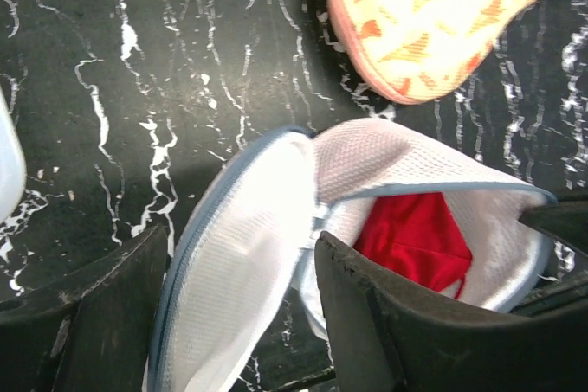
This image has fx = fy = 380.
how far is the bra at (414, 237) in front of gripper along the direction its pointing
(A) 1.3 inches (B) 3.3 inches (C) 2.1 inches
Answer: B
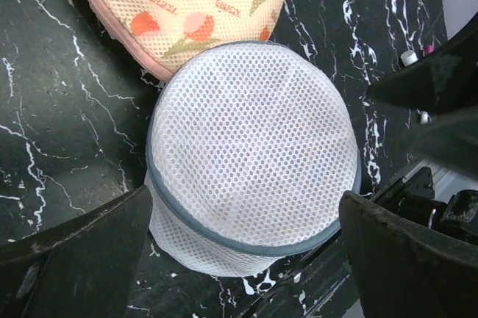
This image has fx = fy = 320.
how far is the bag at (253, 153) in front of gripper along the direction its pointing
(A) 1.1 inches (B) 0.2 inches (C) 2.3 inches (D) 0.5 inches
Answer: C
